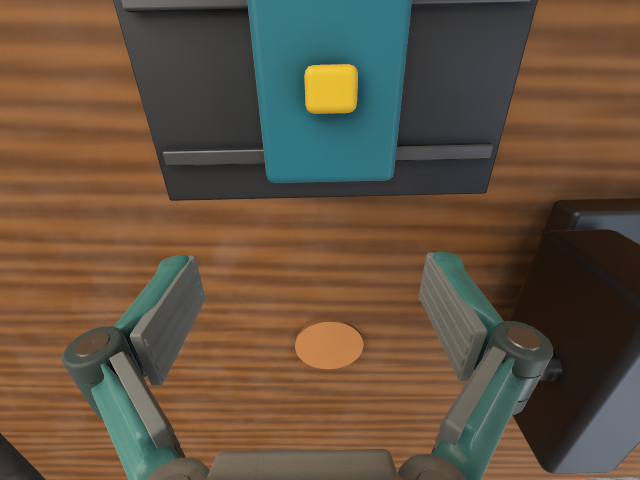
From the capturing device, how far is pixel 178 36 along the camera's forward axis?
209 millimetres

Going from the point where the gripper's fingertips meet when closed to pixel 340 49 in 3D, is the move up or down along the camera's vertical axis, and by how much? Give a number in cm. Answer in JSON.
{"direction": "up", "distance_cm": 12.4}

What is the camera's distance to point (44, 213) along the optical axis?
0.901 ft

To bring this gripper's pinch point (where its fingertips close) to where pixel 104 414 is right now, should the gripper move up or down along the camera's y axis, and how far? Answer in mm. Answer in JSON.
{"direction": "down", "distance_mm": 28}

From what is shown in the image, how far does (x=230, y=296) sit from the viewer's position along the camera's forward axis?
0.325 metres

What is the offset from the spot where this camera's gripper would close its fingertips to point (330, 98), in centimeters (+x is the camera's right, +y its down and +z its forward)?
(1.0, -9.5, 3.8)

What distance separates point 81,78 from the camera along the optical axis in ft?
0.728

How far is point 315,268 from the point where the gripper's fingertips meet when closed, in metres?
0.174

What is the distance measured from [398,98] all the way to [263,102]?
8.3 cm

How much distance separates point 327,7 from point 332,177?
9.4 cm

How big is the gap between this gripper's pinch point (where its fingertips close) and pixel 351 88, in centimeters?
10.8

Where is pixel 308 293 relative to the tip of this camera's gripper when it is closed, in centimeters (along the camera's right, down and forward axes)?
(-0.9, 4.1, 18.9)

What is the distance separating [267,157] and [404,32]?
0.107 meters

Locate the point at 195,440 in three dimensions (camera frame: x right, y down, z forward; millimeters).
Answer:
(-188, 303, 465)

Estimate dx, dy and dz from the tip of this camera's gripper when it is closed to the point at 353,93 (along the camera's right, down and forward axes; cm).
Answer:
(2.2, -9.8, 3.7)

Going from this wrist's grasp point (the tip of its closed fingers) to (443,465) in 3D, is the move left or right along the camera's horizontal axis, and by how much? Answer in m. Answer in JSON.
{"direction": "right", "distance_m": 0.028}

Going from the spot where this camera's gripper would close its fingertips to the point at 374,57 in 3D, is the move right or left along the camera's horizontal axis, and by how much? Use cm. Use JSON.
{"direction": "right", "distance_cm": 3.5}

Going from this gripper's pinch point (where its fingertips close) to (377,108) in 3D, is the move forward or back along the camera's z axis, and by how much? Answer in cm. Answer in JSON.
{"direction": "forward", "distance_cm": 5.5}

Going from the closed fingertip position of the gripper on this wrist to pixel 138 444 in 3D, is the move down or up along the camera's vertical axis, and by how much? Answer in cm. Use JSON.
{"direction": "down", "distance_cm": 2.9}

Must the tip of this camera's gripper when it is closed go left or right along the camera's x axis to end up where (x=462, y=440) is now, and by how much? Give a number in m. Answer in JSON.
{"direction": "right", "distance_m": 0.035}
